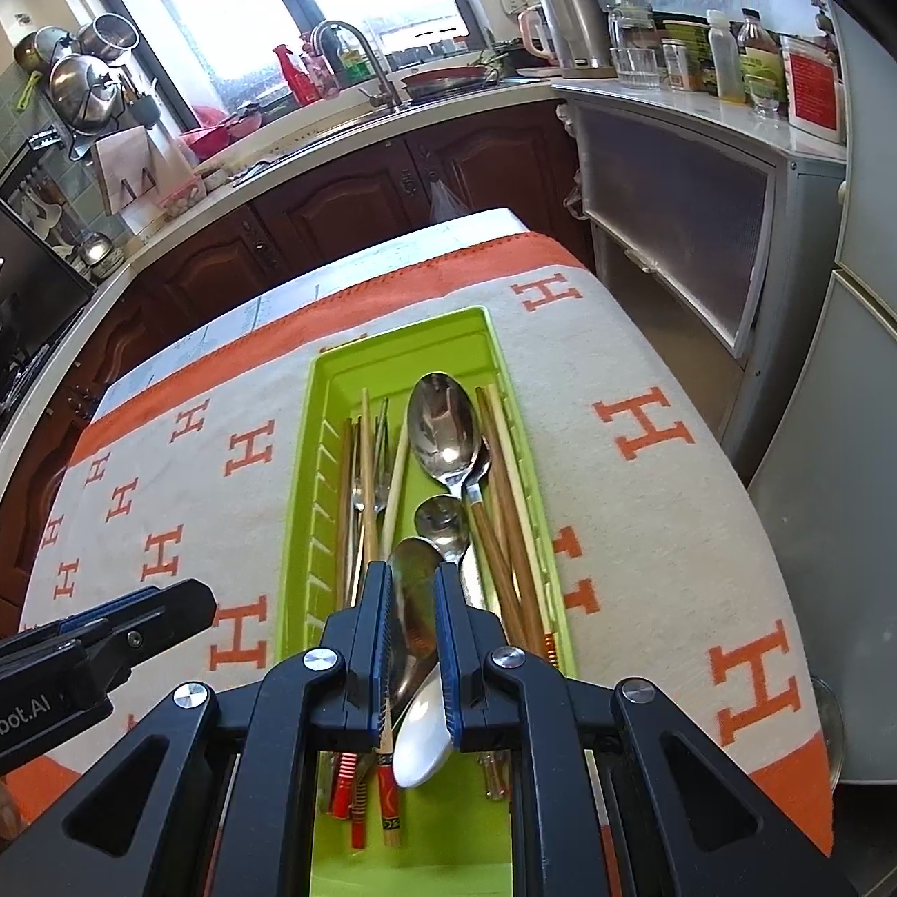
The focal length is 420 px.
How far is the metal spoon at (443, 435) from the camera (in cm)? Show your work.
Actual size ≈ 3.7 cm
Edge pixels: (411, 444), (477, 427)
Size in pixels = sqrt((477 - 411)^2 + (444 - 427)^2) = 68 px
Distance from the camera = focal length * actual size / size in pixels = 420 * 3.7 / 68 = 22.9 cm
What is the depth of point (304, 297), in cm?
45.2
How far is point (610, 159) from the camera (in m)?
0.574
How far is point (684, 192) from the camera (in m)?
0.425
